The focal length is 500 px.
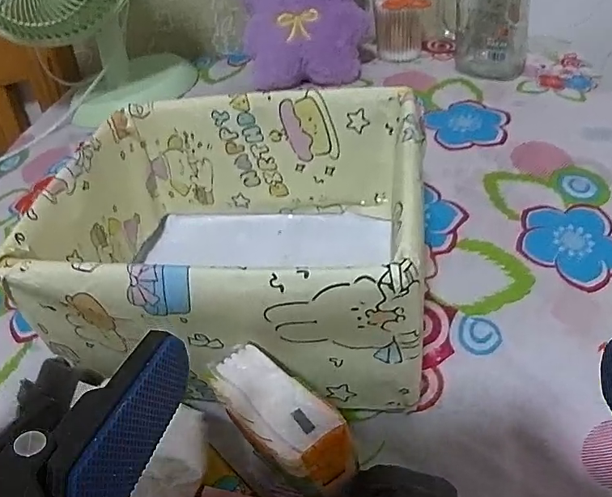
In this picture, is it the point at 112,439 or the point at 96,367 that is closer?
the point at 112,439

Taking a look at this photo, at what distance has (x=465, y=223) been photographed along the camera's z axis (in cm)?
32.3

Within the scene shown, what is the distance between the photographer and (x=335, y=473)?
17.4 centimetres

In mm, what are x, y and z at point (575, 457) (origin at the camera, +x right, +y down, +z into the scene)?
(119, 101, 192)

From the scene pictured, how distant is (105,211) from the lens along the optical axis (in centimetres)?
29.0

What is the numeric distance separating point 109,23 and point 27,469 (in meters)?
0.560

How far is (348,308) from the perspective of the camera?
17.6cm

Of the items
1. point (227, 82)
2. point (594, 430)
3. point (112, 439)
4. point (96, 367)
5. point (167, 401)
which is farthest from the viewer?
point (227, 82)

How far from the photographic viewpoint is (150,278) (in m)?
0.183

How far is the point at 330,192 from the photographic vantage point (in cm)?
31.7

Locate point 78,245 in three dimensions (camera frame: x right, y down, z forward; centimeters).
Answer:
(-12.9, 0.1, 26.1)

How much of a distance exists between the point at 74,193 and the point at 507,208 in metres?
0.281

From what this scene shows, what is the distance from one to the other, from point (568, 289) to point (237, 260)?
20.5 cm

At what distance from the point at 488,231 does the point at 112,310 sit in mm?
236

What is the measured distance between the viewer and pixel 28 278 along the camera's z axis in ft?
0.640

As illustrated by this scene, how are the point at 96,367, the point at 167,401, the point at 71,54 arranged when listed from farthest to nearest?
the point at 71,54, the point at 96,367, the point at 167,401

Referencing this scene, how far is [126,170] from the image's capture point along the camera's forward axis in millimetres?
312

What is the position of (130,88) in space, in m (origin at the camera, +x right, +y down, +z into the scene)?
(-0.214, -0.182, 0.547)

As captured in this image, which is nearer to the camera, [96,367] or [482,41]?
[96,367]

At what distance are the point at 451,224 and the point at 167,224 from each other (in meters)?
0.201

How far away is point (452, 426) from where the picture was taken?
220 mm

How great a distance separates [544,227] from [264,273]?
220 mm

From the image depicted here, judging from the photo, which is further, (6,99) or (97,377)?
(6,99)
